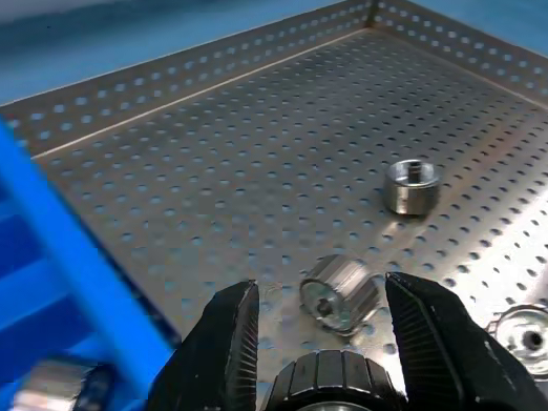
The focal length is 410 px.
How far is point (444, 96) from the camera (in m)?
0.397
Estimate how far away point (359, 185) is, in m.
0.299
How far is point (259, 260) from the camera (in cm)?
24.7
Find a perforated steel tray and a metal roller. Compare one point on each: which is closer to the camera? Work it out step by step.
Perforated steel tray: pixel (225, 162), depth: about 30.6 cm
Metal roller: pixel (339, 289), depth: about 19.7 cm
Depths: 19.7 < 30.6
Answer: metal roller
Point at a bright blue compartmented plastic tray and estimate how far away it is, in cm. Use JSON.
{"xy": [22, 265], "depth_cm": 22.0}
